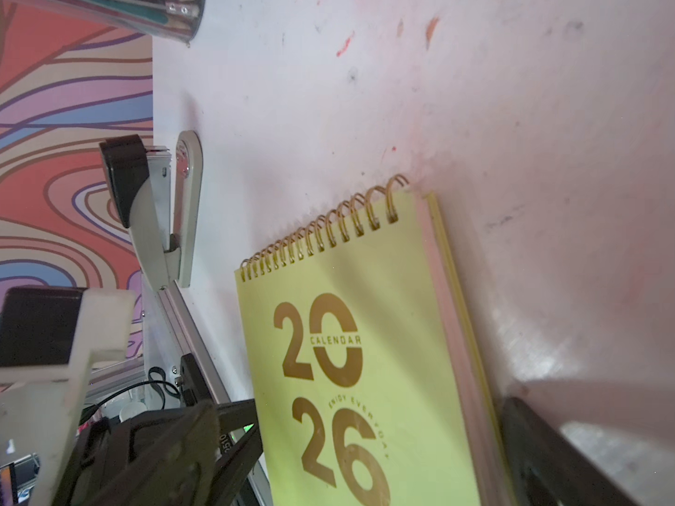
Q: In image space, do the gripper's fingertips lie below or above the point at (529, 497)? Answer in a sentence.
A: In the shot, the gripper's fingertips are above the point at (529, 497).
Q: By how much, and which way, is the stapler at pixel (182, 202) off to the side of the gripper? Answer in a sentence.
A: The off-center distance of the stapler at pixel (182, 202) from the gripper centerline is 159 mm to the left.
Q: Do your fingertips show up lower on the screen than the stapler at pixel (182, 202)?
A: Yes.
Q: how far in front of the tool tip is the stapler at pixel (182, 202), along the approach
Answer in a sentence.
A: Along where the gripper points, the separation between its tips and the stapler at pixel (182, 202) is 192 mm.
